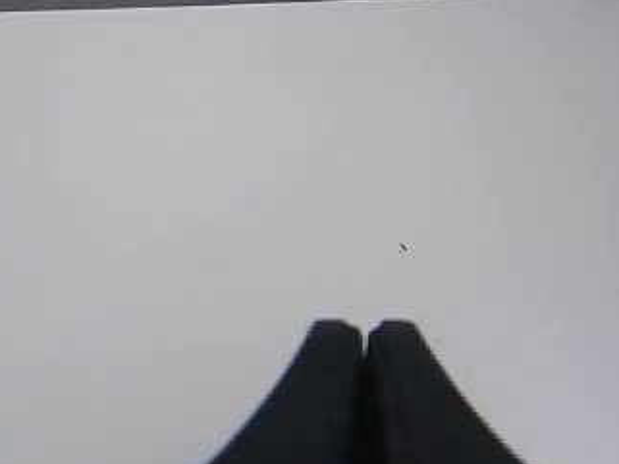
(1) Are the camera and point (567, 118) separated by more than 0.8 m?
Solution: nope
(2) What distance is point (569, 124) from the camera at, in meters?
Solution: 0.491 m
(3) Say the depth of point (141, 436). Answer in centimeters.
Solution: 34.5 cm
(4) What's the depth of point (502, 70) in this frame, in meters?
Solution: 0.541 m
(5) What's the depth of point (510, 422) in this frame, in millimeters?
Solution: 341 mm
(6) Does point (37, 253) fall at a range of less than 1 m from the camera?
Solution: yep
